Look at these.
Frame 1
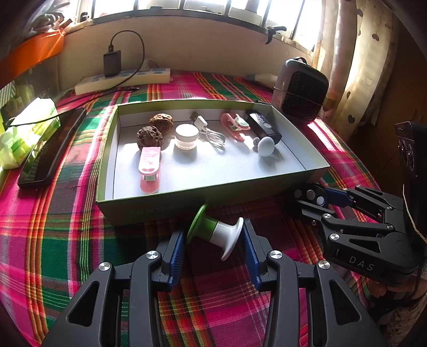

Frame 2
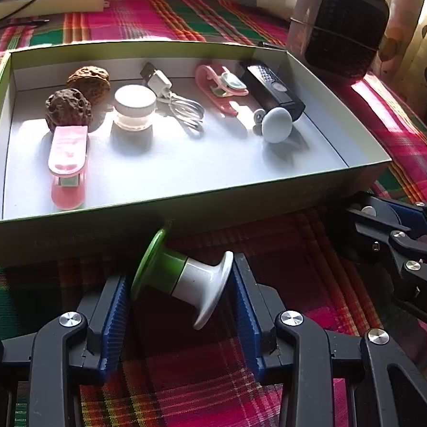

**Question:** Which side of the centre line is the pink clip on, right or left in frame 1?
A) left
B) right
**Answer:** A

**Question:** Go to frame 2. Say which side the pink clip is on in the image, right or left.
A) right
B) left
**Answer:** B

